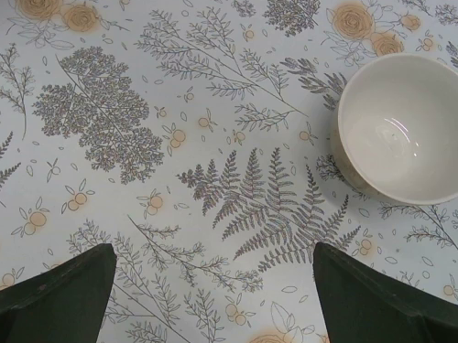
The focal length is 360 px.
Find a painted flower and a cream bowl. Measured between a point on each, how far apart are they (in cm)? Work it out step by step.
Painted flower: pixel (39, 0), depth ≈ 31.8 cm
Cream bowl: pixel (410, 133), depth ≈ 31.4 cm
Offset in the image plane ≈ 35.0 cm
Depth offset = 31.8 - 31.4 = 0.4 cm
Straight-line distance = √(offset in the image plane² + depth offset²) = √(35.0² + 0.4²) = 35.0 cm
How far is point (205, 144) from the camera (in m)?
0.30
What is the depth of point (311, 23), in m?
0.33
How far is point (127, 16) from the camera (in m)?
0.32
